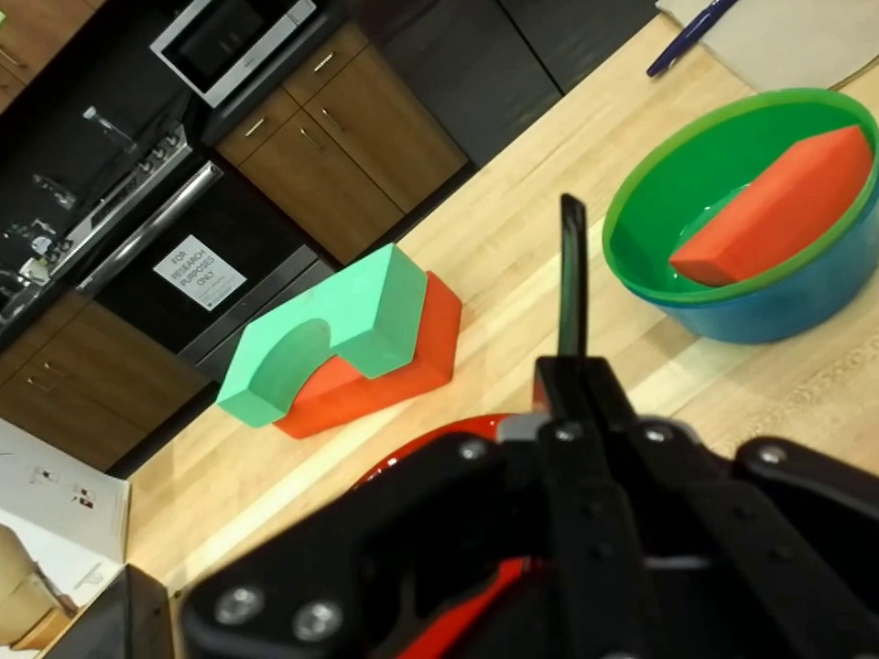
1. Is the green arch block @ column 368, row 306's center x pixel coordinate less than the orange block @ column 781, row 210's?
yes
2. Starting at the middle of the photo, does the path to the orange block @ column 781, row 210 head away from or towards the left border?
away from
